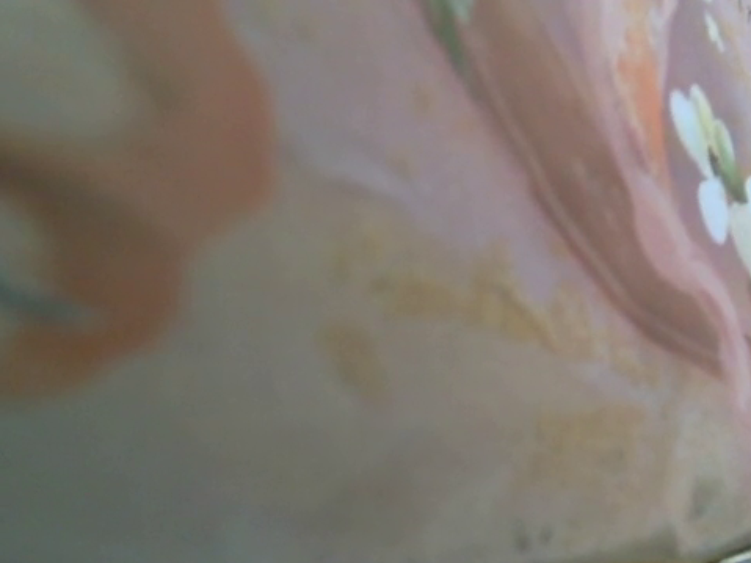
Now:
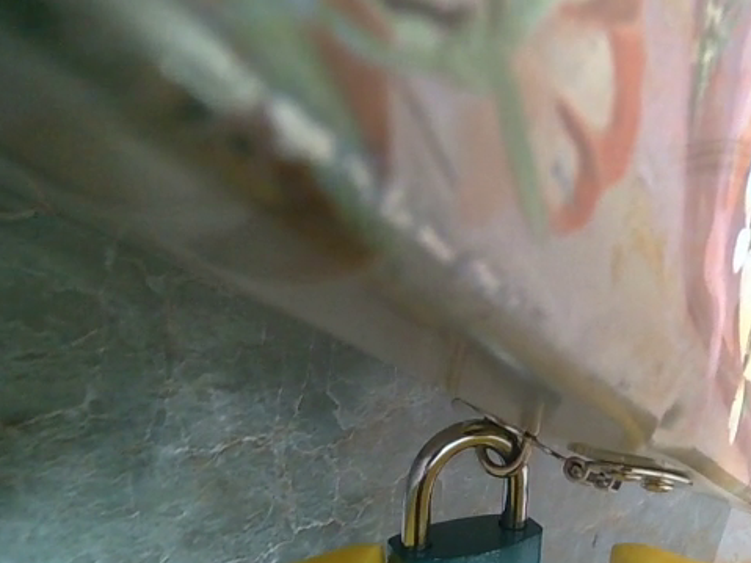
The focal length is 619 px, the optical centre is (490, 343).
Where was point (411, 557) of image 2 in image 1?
moved
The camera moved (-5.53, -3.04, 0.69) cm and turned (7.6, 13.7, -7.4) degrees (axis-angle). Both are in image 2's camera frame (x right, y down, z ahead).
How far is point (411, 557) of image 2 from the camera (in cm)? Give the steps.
Same point in image 1: it moved, so can't triangulate
Estimated depth: about 8.8 cm
